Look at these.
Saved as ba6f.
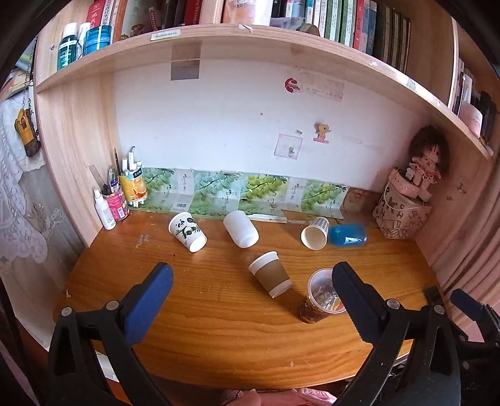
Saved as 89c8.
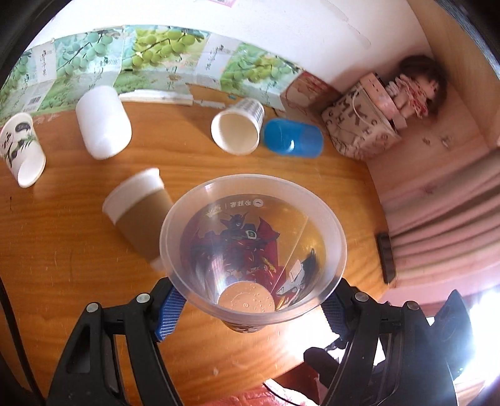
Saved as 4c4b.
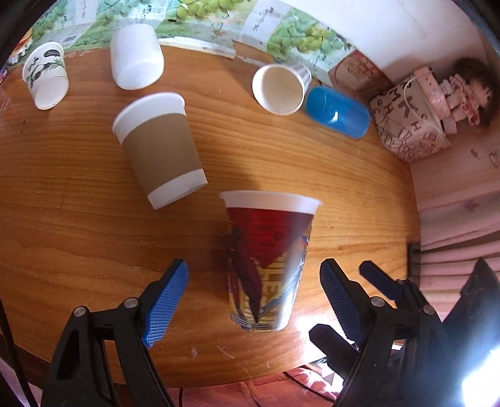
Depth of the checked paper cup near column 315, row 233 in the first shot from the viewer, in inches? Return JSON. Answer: {"answer_in": 19.4}
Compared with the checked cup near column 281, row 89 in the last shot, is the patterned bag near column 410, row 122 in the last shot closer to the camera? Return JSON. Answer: {"answer": false}
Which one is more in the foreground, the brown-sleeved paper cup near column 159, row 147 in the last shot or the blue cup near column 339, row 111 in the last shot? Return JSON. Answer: {"answer": "brown-sleeved paper cup"}
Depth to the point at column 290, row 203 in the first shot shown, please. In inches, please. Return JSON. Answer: {"answer_in": 26.0}
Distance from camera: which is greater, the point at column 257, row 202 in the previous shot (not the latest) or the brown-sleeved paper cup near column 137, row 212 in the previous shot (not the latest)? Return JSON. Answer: {"answer": "brown-sleeved paper cup near column 137, row 212 in the previous shot (not the latest)"}
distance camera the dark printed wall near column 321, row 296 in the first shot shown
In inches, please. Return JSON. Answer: {"answer_in": 11.9}
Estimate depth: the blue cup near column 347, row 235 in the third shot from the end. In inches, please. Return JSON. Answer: {"answer_in": 19.6}
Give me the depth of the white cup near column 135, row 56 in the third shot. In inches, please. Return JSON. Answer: {"answer_in": 5.8}
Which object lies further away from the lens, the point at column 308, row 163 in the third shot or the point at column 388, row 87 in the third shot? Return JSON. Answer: {"answer": "point at column 388, row 87 in the third shot"}
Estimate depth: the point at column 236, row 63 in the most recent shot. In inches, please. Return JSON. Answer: {"answer_in": 10.3}
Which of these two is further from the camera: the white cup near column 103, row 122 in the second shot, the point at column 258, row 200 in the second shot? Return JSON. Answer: {"answer": "white cup near column 103, row 122 in the second shot"}
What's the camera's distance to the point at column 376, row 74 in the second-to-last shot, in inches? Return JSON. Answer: {"answer_in": 12.5}
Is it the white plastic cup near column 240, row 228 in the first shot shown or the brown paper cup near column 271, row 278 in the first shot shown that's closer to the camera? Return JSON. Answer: {"answer": "brown paper cup"}
